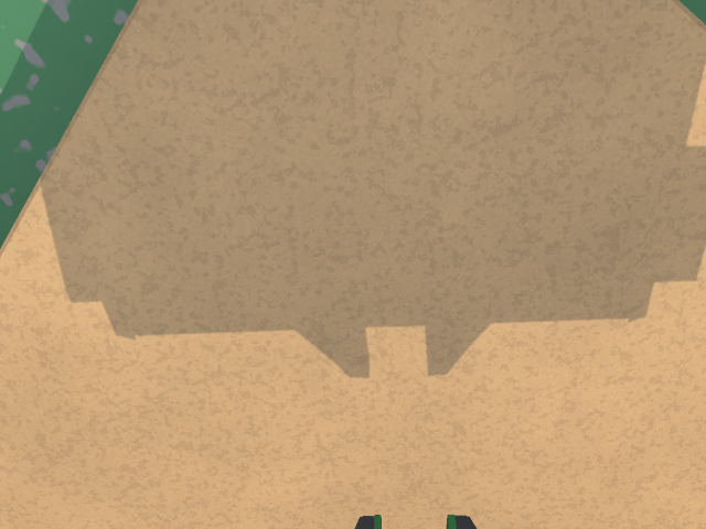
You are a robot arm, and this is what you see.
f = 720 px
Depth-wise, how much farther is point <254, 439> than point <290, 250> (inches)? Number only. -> 0.9
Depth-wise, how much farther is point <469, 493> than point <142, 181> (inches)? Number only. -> 1.6
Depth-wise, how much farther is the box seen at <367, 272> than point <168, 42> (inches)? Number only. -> 0.9
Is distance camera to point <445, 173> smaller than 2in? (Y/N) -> N
